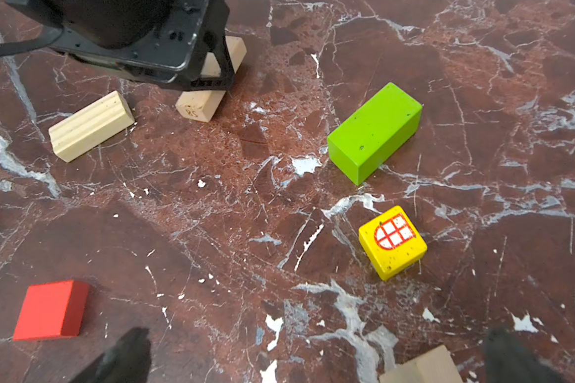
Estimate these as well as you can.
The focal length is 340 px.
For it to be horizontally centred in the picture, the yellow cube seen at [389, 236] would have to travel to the left.
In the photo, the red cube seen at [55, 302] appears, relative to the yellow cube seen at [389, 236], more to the left.
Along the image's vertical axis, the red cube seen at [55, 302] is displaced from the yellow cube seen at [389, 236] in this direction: down.
